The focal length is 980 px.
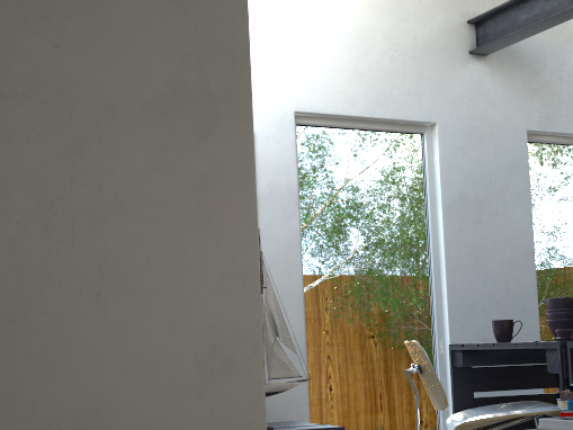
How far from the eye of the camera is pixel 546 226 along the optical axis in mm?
6490

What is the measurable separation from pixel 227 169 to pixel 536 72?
371 cm

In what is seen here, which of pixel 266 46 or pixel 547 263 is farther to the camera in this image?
pixel 547 263

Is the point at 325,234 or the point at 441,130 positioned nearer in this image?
the point at 325,234

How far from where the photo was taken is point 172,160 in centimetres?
327

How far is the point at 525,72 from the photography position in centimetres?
648

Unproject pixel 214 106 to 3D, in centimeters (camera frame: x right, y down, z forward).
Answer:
(-24, -37, 337)

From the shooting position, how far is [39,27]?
10.2 ft

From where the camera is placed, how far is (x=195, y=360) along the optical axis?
3.20 m

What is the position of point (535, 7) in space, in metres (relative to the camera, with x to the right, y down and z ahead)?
(1.43, -1.18, 5.87)

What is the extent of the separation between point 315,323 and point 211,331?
7.89 ft

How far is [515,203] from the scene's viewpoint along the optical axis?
6291 mm

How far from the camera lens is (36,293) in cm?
299

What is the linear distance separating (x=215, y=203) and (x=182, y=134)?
25 cm

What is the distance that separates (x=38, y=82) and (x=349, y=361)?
3.10 meters

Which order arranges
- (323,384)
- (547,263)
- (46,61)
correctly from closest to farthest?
(46,61), (323,384), (547,263)

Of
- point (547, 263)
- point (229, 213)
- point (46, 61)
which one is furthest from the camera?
point (547, 263)

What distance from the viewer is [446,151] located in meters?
6.09

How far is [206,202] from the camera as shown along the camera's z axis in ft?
10.8

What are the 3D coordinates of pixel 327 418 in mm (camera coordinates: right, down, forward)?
(213, 1152, 5554)

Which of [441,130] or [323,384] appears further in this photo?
[441,130]

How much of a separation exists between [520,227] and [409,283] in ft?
2.85

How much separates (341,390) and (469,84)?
81.8 inches
